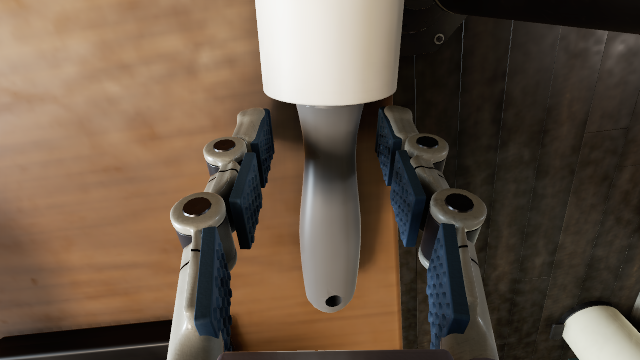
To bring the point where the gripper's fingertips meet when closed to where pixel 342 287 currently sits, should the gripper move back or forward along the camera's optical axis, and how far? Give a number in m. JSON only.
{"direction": "forward", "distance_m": 0.034}

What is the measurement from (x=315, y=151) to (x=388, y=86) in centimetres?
3.9

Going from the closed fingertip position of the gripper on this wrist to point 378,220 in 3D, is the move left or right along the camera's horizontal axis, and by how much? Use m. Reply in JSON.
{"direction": "right", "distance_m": 0.031}

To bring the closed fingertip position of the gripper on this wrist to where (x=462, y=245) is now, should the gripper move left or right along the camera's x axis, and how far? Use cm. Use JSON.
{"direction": "right", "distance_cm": 3.3}

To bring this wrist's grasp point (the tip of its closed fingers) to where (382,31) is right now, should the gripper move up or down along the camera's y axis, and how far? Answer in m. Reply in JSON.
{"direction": "up", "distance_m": 0.035}

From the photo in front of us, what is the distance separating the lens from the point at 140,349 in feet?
0.717

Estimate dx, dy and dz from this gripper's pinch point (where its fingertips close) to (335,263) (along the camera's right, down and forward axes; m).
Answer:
(0.005, 0.052, 0.025)

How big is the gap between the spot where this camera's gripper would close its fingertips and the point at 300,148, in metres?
0.039

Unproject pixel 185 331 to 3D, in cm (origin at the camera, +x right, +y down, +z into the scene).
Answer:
(-2.9, 3.2, 7.3)

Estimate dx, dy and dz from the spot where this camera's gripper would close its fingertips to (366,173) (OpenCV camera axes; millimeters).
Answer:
(23, 8, 43)

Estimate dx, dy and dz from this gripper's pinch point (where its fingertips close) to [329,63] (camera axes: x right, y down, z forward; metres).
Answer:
(0.001, -0.025, -0.032)

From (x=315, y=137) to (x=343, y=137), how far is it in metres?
0.011

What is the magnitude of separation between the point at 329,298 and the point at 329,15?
140 mm

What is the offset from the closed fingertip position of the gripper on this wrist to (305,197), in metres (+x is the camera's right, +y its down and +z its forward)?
(-0.009, 0.019, 0.013)

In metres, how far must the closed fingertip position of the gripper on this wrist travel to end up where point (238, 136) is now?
0.035

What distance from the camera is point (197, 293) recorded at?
0.075 metres

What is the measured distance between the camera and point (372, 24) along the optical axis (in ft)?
0.344

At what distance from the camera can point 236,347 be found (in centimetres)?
24.9

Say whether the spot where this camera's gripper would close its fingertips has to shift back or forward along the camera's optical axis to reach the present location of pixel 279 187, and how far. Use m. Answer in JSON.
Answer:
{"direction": "forward", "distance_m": 0.047}

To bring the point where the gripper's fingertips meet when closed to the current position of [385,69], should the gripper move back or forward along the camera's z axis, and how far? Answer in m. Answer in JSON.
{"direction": "back", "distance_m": 0.024}
